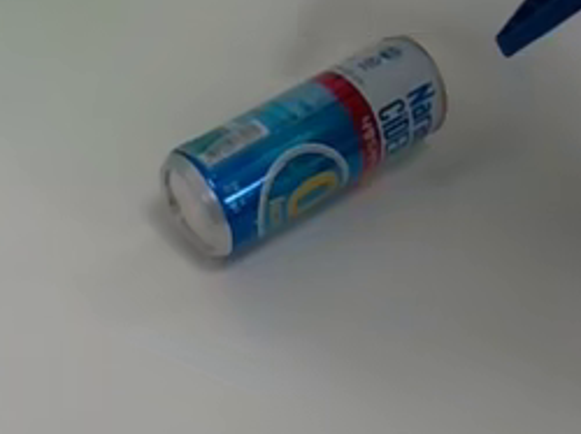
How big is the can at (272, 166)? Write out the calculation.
Real span: about 13.8 cm
Edge pixels: (175, 217), (439, 80)
Apparent span = sqrt((439 - 175)^2 + (217 - 80)^2) = 297 px
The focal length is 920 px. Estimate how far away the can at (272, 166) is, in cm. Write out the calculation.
Distance = focal length * real span / apparent span = 920 * 13.8 / 297 = 42.7 cm
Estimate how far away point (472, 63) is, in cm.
48.9
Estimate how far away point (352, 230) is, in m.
0.431
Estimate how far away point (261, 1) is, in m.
0.528
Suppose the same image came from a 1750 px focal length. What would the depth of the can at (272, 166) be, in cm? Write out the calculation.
Distance = focal length * real span / apparent span = 1750 * 13.8 / 297 = 81.3 cm
